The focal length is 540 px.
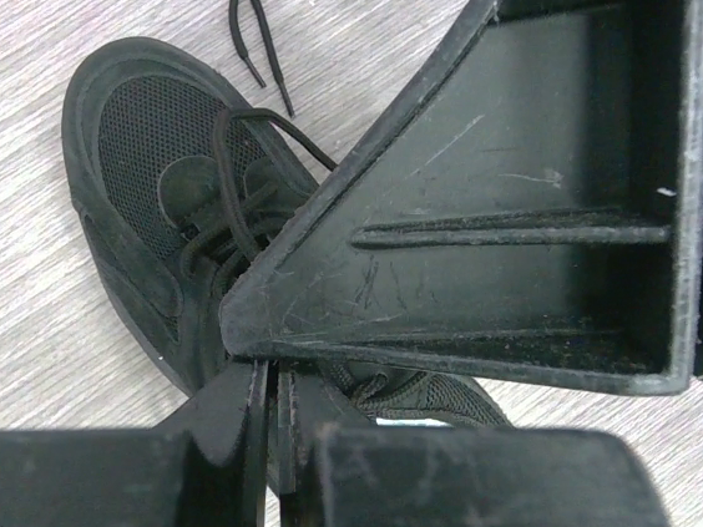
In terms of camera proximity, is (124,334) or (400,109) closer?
(400,109)

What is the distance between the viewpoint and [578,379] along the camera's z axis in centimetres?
8.9

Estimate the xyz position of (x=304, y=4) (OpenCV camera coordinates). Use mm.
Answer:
(-24, -129, 270)

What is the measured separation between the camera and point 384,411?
16.2 centimetres

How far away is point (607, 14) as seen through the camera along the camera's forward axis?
8.6 cm

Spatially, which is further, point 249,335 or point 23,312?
point 23,312

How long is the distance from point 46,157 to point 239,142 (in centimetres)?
11.4

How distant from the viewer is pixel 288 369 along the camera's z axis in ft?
0.36

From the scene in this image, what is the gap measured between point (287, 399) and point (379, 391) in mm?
72

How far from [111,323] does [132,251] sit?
68 mm

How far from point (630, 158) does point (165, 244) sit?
5.81 inches

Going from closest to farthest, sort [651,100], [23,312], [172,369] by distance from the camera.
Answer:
[651,100] → [172,369] → [23,312]

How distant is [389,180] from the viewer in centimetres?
9.7

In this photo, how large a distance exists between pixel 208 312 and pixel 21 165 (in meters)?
0.14

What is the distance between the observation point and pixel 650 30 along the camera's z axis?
0.266 ft

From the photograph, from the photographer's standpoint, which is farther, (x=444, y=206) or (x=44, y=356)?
(x=44, y=356)

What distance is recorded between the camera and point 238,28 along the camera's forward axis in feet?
0.86

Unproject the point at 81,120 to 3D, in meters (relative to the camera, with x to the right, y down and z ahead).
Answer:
(-0.101, -0.054, 0.191)

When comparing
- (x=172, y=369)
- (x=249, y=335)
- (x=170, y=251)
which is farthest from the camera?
(x=172, y=369)

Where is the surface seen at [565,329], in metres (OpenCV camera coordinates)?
(0.037, 0.012, 0.100)

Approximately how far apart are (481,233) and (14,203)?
231 mm

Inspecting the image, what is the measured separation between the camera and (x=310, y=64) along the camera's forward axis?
269mm

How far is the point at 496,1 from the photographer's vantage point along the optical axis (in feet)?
0.27
